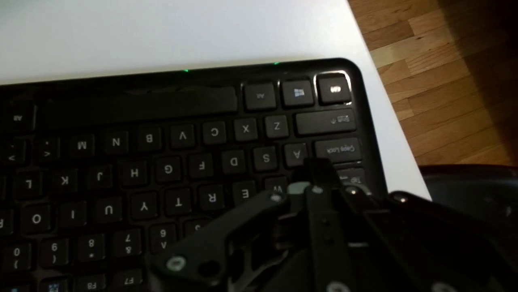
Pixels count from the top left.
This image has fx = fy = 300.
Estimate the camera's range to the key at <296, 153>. ~0.18 meters
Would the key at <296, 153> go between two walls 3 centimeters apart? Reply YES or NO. YES
